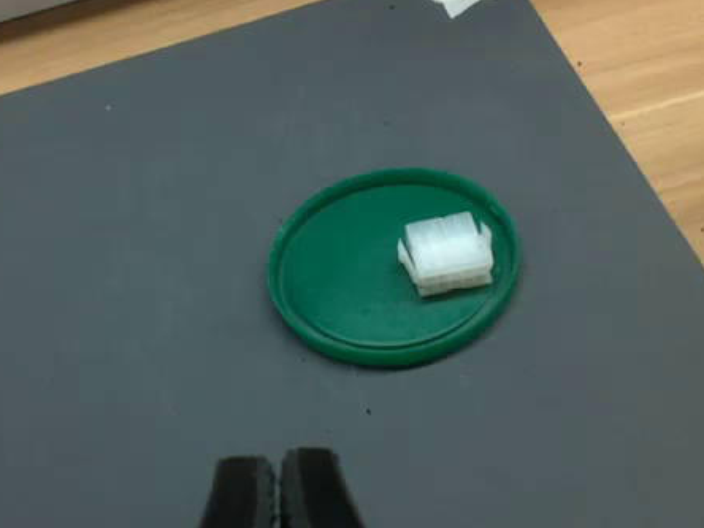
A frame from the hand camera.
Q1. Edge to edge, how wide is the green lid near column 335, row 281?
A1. Roughly 8.5 cm.

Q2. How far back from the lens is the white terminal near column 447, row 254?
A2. Roughly 31.7 cm.

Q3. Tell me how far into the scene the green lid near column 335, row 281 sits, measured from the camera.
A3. Roughly 33.5 cm.

